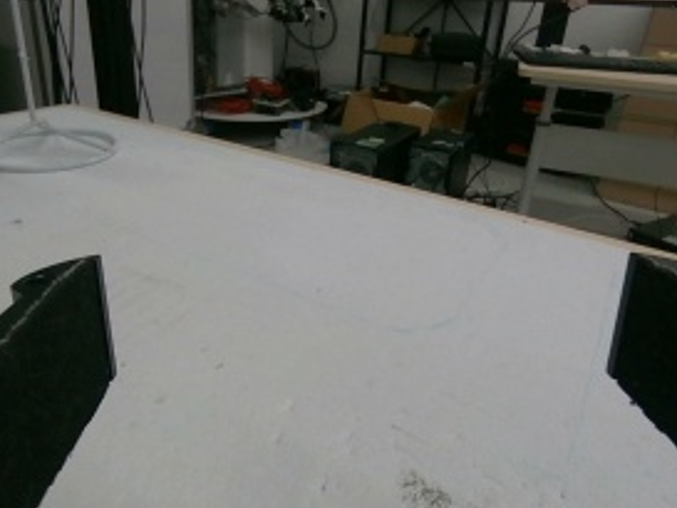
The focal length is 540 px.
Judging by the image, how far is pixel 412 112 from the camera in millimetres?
2571

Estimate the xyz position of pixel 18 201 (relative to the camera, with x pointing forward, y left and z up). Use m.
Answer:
(0.401, 0.248, 0.040)

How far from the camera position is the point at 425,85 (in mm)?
3255

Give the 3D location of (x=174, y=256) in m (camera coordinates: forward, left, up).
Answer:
(0.342, 0.106, -0.002)

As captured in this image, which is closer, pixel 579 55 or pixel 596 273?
pixel 596 273

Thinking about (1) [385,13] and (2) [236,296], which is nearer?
(2) [236,296]

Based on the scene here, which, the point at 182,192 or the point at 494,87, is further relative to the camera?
the point at 494,87

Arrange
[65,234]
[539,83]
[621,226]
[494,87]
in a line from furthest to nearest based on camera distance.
[494,87] → [621,226] → [539,83] → [65,234]

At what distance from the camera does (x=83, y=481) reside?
0.19 metres

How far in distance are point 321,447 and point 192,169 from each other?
34.9cm

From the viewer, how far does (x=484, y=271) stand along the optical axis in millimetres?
357

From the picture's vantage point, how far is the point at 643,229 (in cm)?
206.3

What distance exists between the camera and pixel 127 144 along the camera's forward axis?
552 millimetres

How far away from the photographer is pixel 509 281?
348mm

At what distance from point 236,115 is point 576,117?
5.625ft

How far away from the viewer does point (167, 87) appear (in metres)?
2.43

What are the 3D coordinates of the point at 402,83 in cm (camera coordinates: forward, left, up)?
(333.5, -38.9, 104.9)

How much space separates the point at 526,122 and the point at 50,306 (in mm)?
2906

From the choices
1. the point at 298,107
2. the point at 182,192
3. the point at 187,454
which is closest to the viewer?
the point at 187,454

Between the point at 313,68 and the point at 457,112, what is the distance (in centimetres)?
118.4

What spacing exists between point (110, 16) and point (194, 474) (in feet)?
4.54

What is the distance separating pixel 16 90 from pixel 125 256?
2149 millimetres

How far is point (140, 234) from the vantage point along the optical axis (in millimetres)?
367
